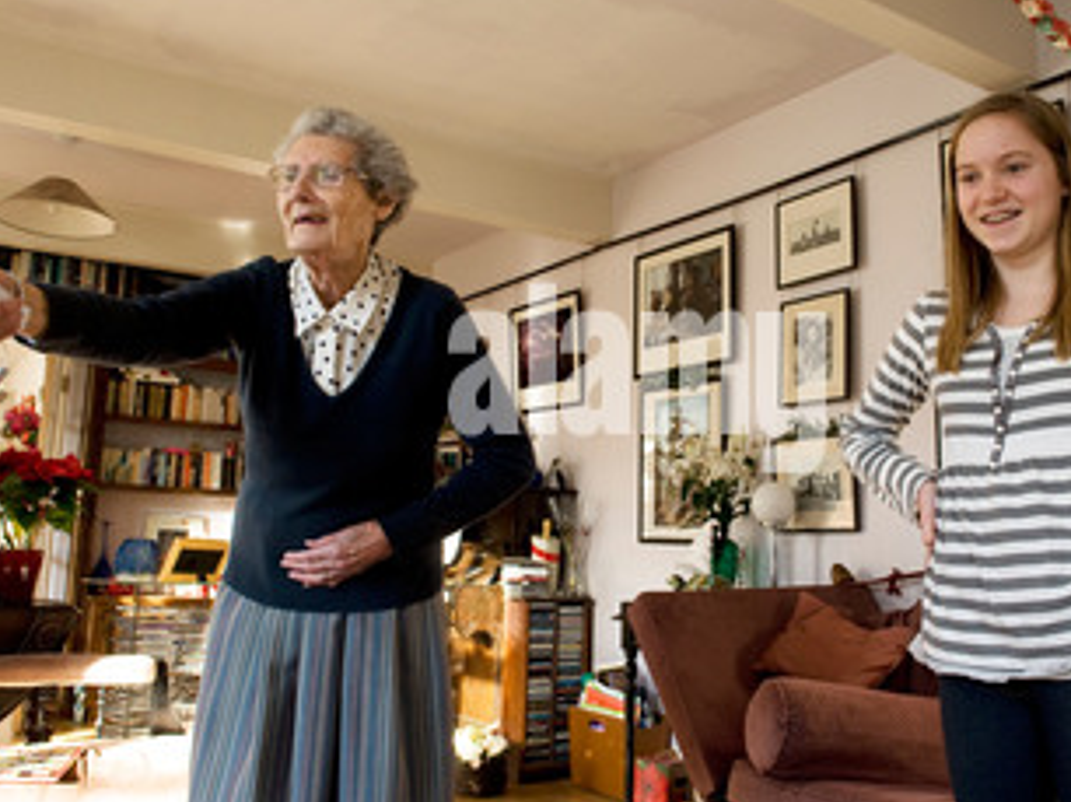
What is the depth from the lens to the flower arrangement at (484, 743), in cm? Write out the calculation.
Edges: (453, 746), (508, 746)
Actual span parallel to the image plane ≈ 21.0 cm
Span in pixels = 508 - 453 = 55 px
Focal length ≈ 1020 px
Depth = focal length · actual span / span in pixels = 1020 · 21.0 / 55 = 389.5 cm
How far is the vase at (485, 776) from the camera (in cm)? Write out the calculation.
Edges: (456, 776), (508, 776)
Actual span parallel to the image plane ≈ 20.0 cm
Span in pixels = 508 - 456 = 52 px
Depth = focal length · actual span / span in pixels = 1020 · 20.0 / 52 = 392.3 cm
